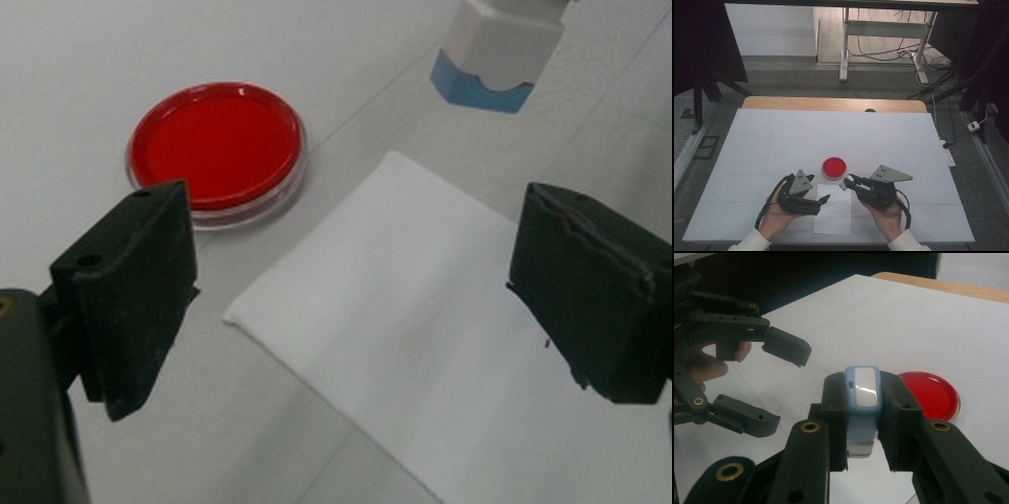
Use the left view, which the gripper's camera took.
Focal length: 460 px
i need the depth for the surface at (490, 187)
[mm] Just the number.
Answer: 207
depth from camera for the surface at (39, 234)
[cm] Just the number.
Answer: 19.1
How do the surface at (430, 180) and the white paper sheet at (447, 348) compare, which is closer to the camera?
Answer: white paper sheet at (447, 348)
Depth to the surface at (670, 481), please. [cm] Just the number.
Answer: 14.3
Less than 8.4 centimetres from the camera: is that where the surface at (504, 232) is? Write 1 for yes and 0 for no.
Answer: 0
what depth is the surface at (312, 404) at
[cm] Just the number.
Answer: 15.5
